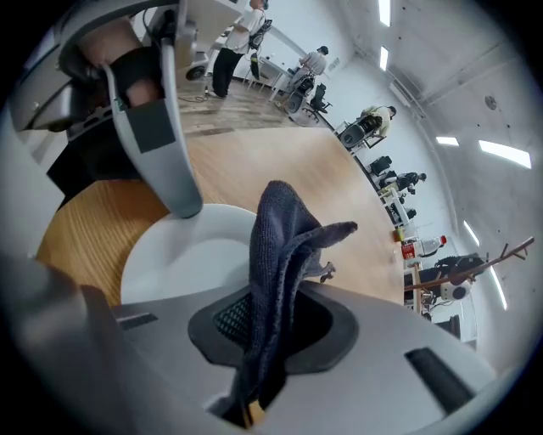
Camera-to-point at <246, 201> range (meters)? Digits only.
0.14
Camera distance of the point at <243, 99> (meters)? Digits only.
1.87
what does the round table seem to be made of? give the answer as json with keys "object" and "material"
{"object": "round table", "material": "wood"}
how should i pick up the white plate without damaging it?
grip it gently by the rim and keep it level as you lift so it doesn't slip or chip.
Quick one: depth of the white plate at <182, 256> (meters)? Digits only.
0.09
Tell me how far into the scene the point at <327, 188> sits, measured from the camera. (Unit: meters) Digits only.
0.26
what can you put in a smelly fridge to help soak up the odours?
an open box of baking soda
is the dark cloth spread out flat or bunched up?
it's bunched up and folded over on itself rather than spread flat.
